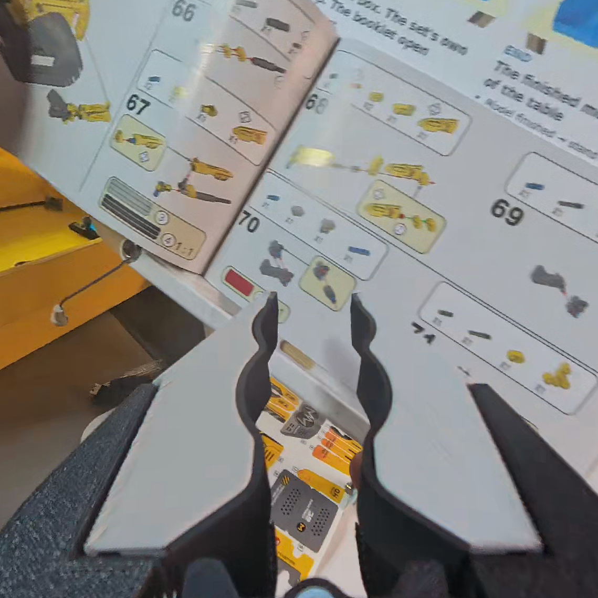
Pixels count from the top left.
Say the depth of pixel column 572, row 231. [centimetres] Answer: 16 centimetres.
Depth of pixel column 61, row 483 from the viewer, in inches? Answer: 3 inches.
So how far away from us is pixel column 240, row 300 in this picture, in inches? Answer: 8 inches.
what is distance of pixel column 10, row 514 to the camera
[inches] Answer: 10 inches.
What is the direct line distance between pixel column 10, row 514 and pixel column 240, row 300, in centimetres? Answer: 20 centimetres.
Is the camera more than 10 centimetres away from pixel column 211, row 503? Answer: No.
